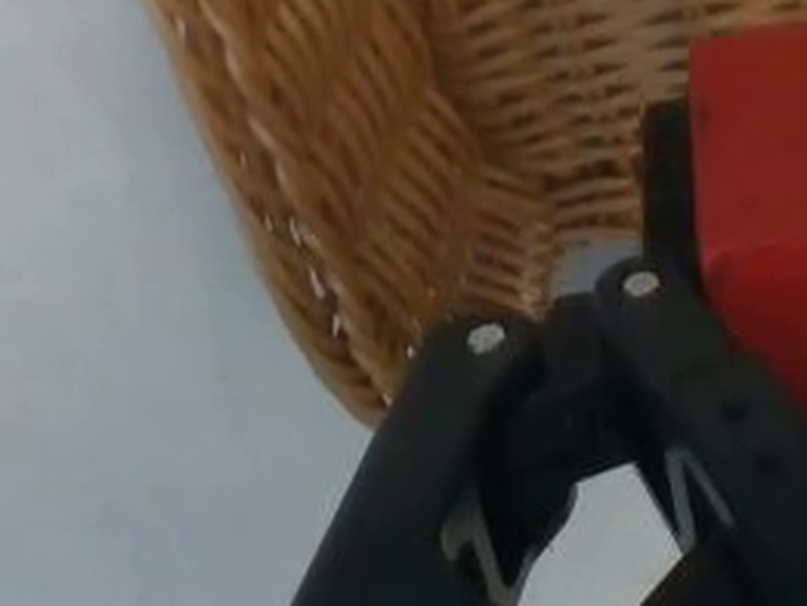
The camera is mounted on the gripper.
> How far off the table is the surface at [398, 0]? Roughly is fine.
It's 22 millimetres up.
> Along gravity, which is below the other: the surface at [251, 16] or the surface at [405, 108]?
It's the surface at [405, 108].
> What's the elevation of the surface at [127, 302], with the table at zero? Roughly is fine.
It's 0 millimetres up.
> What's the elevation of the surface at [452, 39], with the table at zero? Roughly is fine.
It's 17 millimetres up.
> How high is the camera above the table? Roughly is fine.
The camera is at 352 millimetres.
